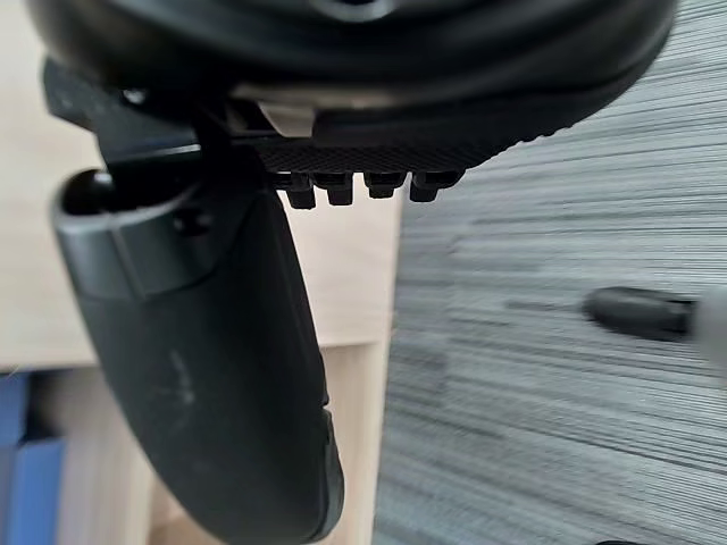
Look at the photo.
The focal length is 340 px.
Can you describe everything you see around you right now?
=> A large black piece of equipment with a curved arm and a row of small ridged teeth fills much of my view, very close to the camera. Behind it are pale wooden furniture and a grey floor with a streaky, striped pattern. Something blue shows at the lower left, and a blurry dark rounded object is on the right.
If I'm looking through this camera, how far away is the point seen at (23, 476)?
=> 30.4 cm.
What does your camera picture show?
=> It shows a close-up of black equipment with a curved arm, in front of light wooden furniture and a grey striped floor.
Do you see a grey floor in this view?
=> Yes, a grey floor with a striped pattern is visible on the right.
